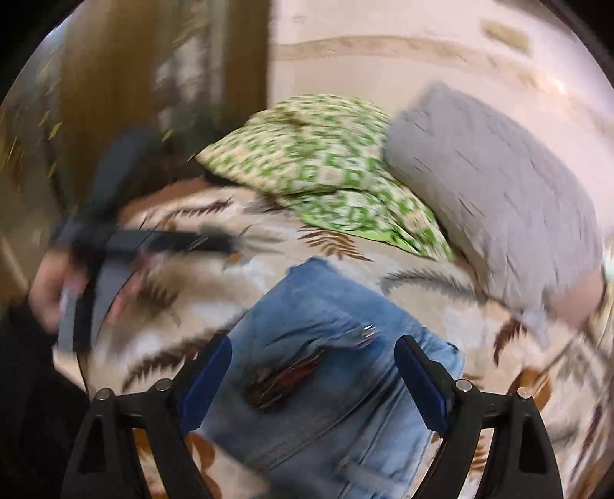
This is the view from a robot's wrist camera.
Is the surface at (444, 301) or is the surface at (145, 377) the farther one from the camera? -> The surface at (444, 301) sits farther back.
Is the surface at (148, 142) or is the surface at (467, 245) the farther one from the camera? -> The surface at (467, 245) sits farther back.
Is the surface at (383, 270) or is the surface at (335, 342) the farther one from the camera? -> The surface at (383, 270) sits farther back.
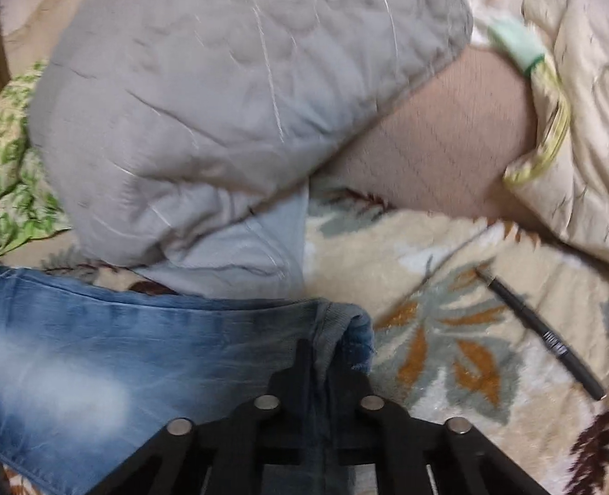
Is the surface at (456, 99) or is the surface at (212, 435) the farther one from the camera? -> The surface at (456, 99) sits farther back.
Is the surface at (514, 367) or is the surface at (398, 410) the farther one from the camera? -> The surface at (514, 367) sits farther back.
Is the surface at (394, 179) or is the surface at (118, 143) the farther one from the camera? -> The surface at (394, 179) sits farther back.
